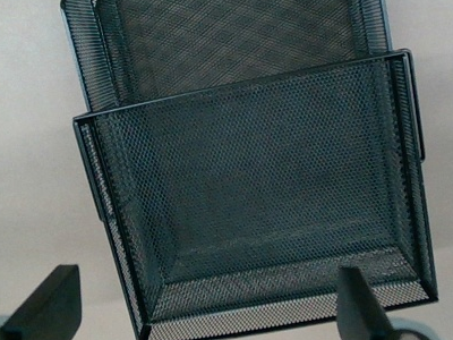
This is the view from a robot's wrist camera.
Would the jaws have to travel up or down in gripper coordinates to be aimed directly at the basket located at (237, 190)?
Down
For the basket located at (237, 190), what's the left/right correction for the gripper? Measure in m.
0.009 metres to the right
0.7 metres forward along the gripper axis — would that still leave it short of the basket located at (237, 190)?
Nope
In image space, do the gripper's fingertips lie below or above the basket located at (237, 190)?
Below
